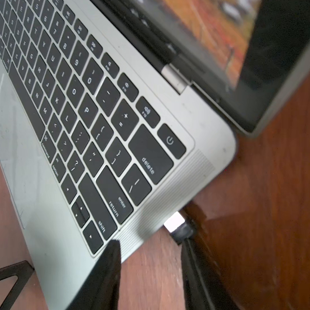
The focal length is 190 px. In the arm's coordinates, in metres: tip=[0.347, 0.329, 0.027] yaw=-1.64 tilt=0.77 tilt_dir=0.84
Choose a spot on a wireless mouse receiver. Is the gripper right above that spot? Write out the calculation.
Wireless mouse receiver: pixel (177, 223)
Where the gripper would land: (169, 241)
Error right in the image ≈ 0.008 m
Error up in the image ≈ 0.014 m
Image right, in the arm's axes = (cos(yaw), sin(yaw)) = (cos(-1.64), sin(-1.64)) = (-0.069, -0.998)
Image up, in the arm's axes = (-sin(yaw), cos(yaw)) = (0.998, -0.069)
Move = error right × image right + error up × image up = 0.008 × (-0.069, -0.998) + 0.014 × (0.998, -0.069) = (0.013, -0.009) m
Target = tip + move = (0.347, 0.329) + (0.013, -0.009) = (0.360, 0.320) m
Length of the move = √(0.013² + (-0.009)²) = 0.016 m
Lined up (within 0.02 m)? 0.016 < 0.02, so yes
